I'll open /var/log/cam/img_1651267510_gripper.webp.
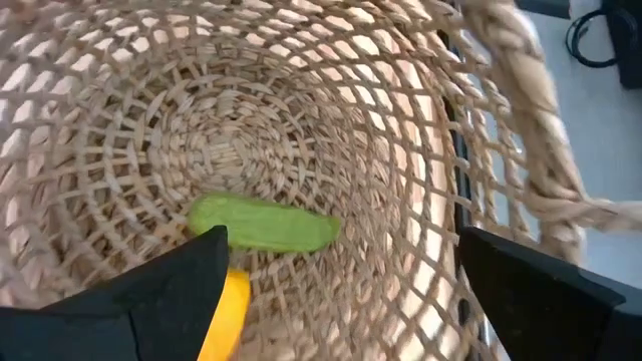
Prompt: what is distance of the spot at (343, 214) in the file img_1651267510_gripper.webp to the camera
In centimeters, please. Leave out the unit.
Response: 32.2

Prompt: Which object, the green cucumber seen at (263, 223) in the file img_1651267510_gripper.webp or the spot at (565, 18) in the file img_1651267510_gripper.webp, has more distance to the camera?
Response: spot at (565, 18) in the file img_1651267510_gripper.webp

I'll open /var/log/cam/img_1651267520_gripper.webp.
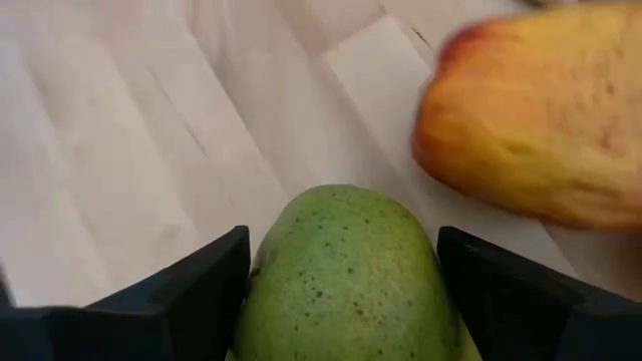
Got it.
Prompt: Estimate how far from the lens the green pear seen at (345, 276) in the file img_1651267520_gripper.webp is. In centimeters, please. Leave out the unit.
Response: 8.0

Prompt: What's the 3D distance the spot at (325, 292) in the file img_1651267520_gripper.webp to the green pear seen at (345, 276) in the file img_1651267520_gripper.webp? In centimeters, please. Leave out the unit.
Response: 0.6

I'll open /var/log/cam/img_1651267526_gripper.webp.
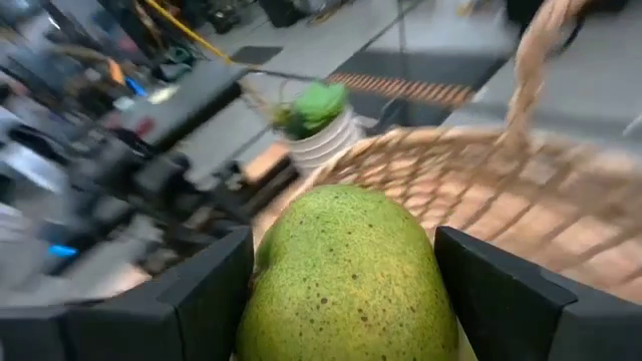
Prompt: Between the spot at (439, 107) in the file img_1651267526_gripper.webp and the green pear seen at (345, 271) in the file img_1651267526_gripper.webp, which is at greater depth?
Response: spot at (439, 107) in the file img_1651267526_gripper.webp

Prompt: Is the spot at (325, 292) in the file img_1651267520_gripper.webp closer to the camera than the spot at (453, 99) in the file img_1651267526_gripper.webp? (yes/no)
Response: yes

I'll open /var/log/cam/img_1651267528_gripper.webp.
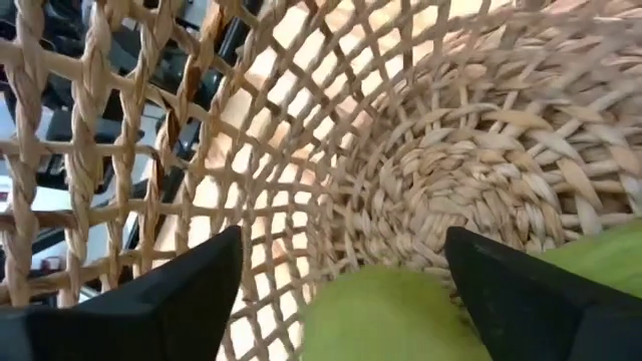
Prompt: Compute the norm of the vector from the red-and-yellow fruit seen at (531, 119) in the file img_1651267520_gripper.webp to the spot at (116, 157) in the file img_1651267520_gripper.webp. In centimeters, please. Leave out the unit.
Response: 18.3

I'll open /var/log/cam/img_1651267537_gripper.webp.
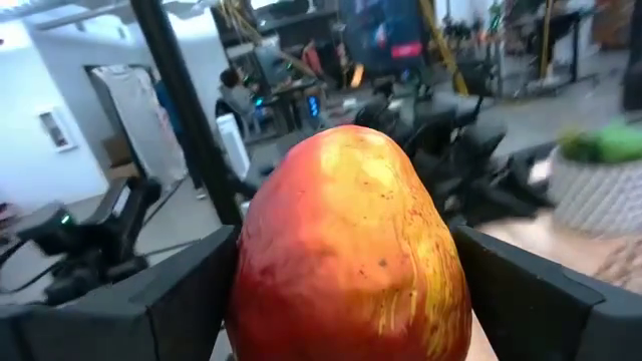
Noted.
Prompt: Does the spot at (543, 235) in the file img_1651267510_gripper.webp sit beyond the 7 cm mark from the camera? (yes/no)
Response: yes

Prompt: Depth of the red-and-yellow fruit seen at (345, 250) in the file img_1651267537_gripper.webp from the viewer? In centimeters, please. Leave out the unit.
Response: 7.6

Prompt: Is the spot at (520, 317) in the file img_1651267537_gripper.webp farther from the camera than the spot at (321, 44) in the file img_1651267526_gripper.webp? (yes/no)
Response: no

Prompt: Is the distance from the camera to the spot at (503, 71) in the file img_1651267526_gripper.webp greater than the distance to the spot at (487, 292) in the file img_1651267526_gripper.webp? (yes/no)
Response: yes

